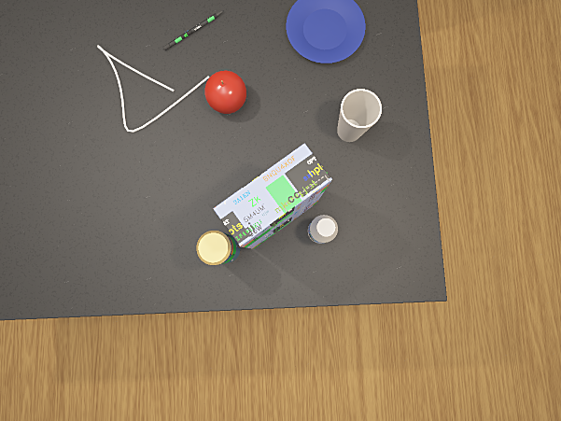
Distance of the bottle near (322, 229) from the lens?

approximately 0.598 meters

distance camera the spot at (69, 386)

approximately 1.244 meters

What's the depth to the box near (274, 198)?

approximately 0.472 meters

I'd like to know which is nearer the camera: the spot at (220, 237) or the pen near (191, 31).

the spot at (220, 237)

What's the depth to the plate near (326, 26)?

approximately 0.737 meters

